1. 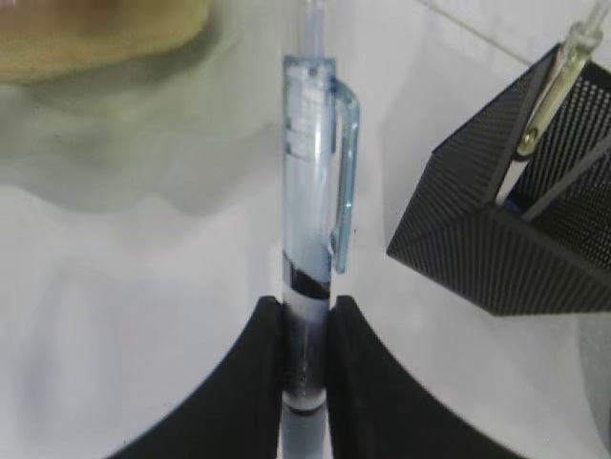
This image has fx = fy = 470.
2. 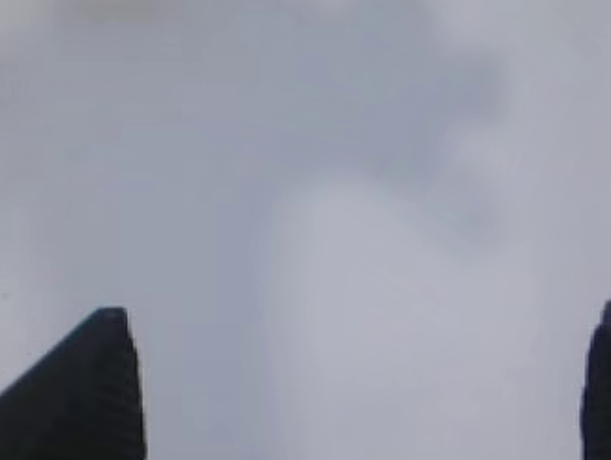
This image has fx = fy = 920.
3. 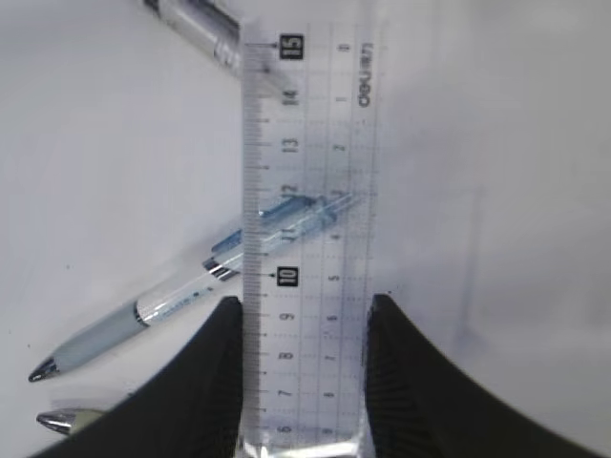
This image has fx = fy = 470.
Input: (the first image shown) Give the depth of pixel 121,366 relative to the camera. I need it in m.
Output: 0.224
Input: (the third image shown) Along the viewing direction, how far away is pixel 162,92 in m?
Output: 0.180
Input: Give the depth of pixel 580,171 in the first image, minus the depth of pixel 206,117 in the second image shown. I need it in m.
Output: -0.066
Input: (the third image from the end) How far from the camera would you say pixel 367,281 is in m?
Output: 0.252
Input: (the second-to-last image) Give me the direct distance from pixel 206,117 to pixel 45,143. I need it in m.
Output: 0.052
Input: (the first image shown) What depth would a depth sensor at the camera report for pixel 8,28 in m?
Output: 0.198
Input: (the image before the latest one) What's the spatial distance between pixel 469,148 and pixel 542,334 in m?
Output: 0.063
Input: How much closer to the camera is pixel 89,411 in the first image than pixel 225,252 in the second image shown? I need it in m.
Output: 0.079
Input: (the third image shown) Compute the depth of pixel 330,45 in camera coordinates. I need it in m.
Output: 0.102
